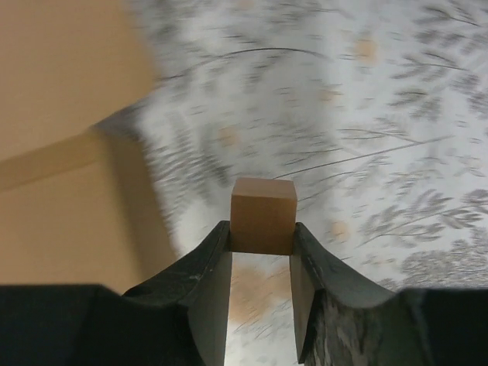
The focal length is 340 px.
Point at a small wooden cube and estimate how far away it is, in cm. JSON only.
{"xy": [263, 198], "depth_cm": 12.9}
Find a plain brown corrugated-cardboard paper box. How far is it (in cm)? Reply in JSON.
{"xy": [46, 217], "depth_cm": 26.5}
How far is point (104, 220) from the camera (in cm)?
26.1
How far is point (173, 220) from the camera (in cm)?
25.8
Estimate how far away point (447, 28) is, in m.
0.231
